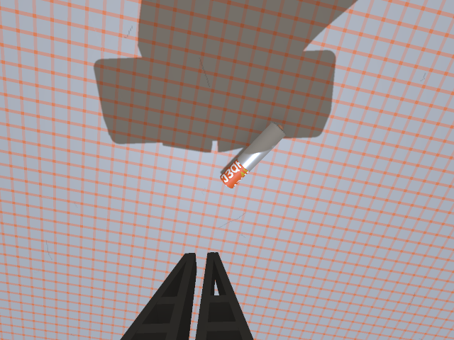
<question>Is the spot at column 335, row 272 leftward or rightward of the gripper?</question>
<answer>Right</answer>
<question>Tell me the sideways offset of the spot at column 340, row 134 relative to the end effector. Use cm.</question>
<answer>Right 7.3 cm</answer>
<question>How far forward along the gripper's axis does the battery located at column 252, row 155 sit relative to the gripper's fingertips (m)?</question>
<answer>0.073 m</answer>
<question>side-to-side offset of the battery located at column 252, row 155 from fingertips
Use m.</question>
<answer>Right 0.022 m</answer>
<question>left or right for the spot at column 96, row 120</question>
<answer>Left</answer>
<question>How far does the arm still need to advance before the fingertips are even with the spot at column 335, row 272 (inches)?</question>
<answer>3.3 in</answer>
